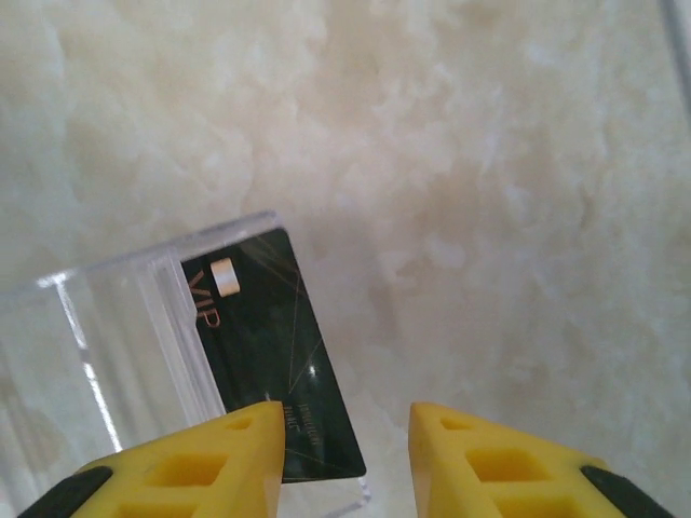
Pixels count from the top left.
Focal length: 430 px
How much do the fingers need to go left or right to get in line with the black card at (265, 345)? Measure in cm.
Should be 2.7 cm to the left.

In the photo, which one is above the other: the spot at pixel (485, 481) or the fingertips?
The fingertips appear above the spot at pixel (485, 481) in the photo.

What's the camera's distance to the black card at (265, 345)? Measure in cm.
I'd estimate 13.8 cm.

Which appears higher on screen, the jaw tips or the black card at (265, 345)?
In the image, the black card at (265, 345) appears higher than the jaw tips.

